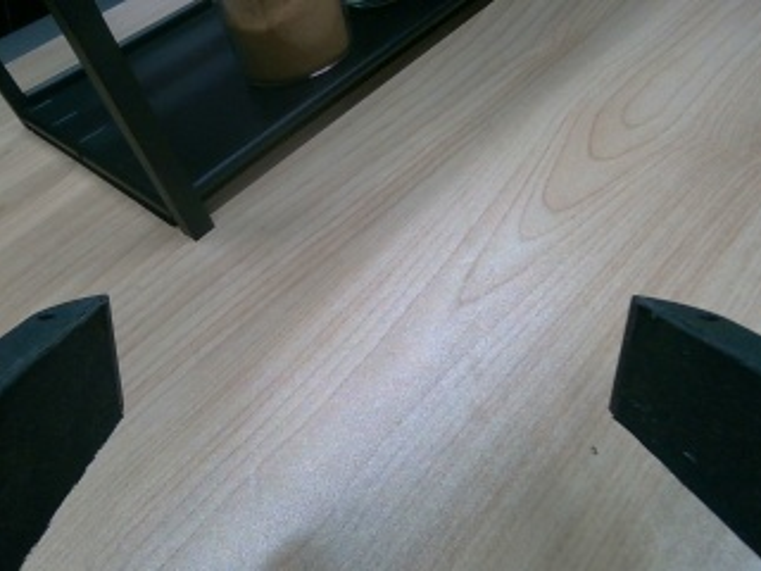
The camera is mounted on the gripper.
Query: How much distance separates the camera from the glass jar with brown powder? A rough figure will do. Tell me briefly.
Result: 0.22 m from the camera.
